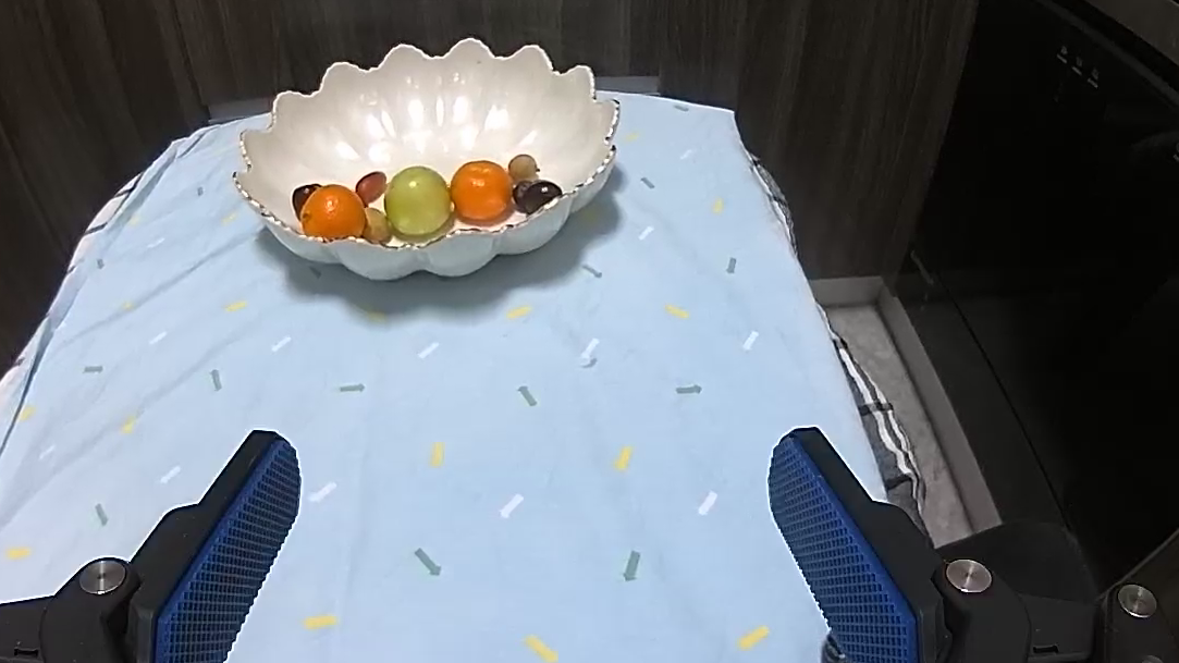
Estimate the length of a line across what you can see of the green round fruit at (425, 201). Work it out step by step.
Real size ≈ 4.7 cm
Endpoints: (384, 201), (451, 201)
Apparent size = 451 - 384 = 67 px
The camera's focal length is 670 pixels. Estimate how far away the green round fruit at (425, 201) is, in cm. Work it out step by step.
Distance = focal length · real size / apparent size = 670 · 4.7 / 67 = 47.0 cm
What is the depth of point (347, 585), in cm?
28.1
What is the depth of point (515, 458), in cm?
33.8
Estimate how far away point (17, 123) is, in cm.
79.2
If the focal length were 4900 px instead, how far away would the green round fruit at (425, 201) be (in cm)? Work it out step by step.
Distance = focal length · real size / apparent size = 4900 · 4.7 / 67 = 343.7 cm
